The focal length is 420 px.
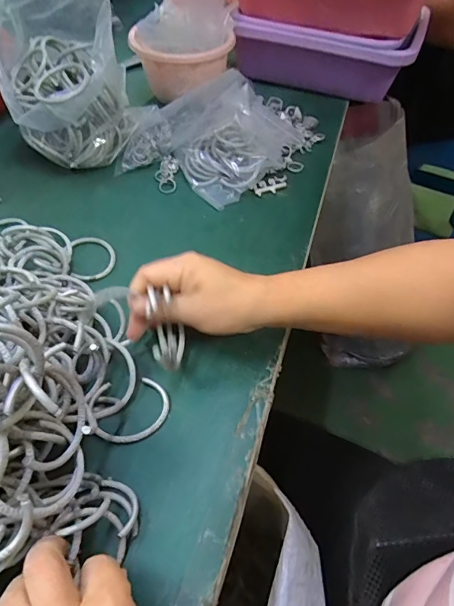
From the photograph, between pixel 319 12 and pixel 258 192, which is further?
pixel 319 12

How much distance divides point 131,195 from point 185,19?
0.884 feet

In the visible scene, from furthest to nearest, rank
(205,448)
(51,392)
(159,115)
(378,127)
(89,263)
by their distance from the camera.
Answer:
(378,127) > (159,115) > (89,263) > (205,448) > (51,392)

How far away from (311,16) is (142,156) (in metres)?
0.337

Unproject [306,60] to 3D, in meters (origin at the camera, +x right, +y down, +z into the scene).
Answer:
(0.124, -0.371, 0.658)

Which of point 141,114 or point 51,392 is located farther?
point 141,114

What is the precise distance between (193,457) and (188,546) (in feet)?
0.204

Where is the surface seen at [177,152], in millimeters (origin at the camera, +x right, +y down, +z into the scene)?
(-64, -198, 570)

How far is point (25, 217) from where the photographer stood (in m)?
0.511

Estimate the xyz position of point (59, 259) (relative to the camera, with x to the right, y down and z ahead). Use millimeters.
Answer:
(-168, -43, 436)

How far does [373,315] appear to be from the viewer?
326 mm

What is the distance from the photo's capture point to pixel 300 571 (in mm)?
379

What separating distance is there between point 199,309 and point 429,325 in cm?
18.3

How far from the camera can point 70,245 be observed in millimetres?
475

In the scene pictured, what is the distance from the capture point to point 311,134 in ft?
2.023

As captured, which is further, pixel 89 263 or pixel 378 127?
pixel 378 127

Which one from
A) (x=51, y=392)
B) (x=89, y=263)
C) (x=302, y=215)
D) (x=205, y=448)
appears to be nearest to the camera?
(x=51, y=392)

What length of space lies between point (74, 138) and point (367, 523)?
1.688 feet

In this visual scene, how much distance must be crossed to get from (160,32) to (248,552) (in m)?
0.744

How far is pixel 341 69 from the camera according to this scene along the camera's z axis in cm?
65.1

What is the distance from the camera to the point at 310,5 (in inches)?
24.13

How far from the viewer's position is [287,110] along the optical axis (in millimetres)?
645

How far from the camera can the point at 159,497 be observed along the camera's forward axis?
0.307 meters
